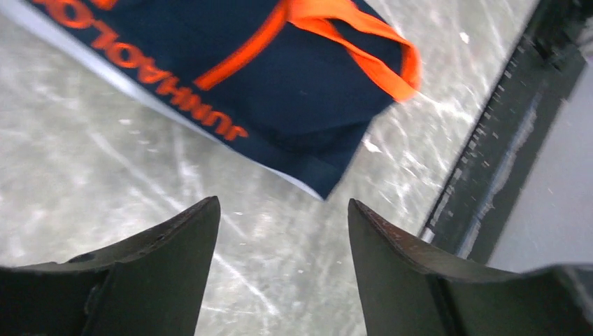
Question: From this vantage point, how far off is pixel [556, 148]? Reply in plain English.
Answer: The range from the camera to pixel [556, 148] is 42.5 cm.

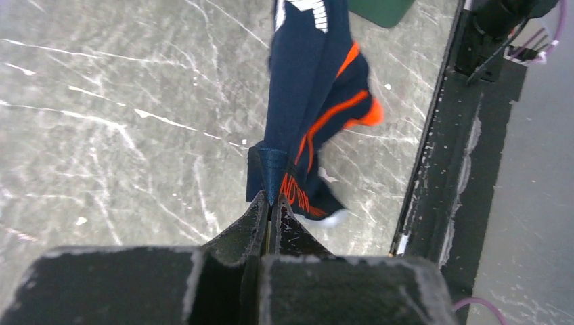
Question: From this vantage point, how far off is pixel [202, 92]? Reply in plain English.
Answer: The range from the camera to pixel [202, 92] is 45.6 cm.

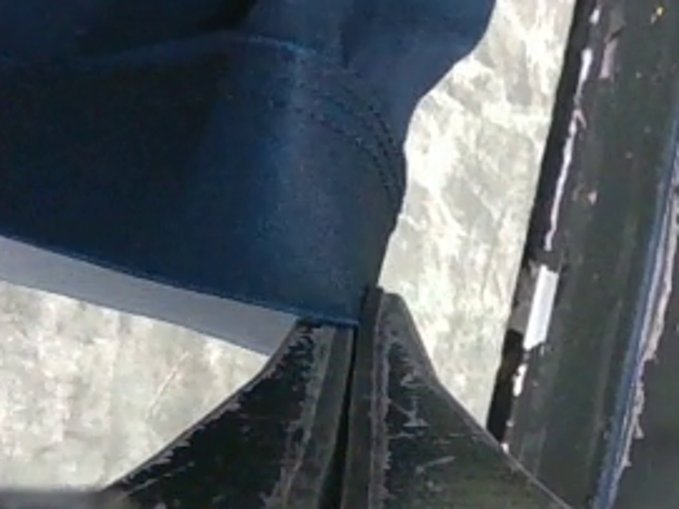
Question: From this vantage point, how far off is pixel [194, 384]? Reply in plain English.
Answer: The range from the camera to pixel [194, 384] is 30.9 cm.

